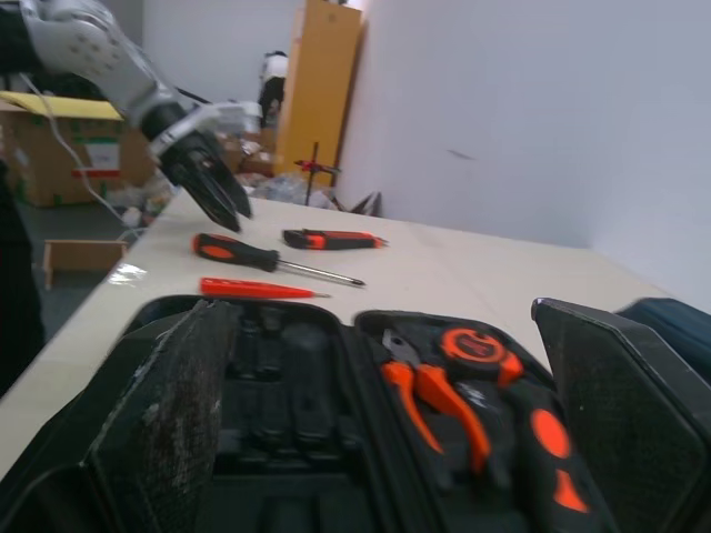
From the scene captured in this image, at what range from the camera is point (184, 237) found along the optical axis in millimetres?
472

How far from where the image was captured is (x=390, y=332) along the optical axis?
13.60 inches

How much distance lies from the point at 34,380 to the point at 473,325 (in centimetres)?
30.7

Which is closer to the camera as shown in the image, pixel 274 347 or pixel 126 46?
pixel 274 347

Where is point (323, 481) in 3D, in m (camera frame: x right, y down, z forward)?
(-0.015, 0.102, 0.206)

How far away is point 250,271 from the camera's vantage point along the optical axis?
443mm

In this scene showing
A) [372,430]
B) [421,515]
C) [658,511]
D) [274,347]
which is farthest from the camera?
[274,347]

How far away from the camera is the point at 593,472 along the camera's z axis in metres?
0.07

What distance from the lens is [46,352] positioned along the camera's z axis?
0.891 ft

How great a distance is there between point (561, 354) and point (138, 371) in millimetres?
77

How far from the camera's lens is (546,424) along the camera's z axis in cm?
25.2

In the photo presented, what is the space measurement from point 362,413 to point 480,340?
13.5 centimetres

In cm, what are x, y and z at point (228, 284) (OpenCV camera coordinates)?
(-11.4, 1.5, 38.8)

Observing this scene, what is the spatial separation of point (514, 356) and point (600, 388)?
0.889 ft

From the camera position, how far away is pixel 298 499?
196mm

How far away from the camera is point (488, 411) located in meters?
0.27

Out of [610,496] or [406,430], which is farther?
[406,430]

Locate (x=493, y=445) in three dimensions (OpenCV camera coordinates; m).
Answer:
(0.077, 0.099, 0.241)

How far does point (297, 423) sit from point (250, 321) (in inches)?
4.22

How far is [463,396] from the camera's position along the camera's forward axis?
11.05 inches

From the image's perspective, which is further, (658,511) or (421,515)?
(421,515)

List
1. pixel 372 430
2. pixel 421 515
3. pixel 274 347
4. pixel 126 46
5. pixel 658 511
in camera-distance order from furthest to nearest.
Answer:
pixel 126 46
pixel 274 347
pixel 372 430
pixel 421 515
pixel 658 511

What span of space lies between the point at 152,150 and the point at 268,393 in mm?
306
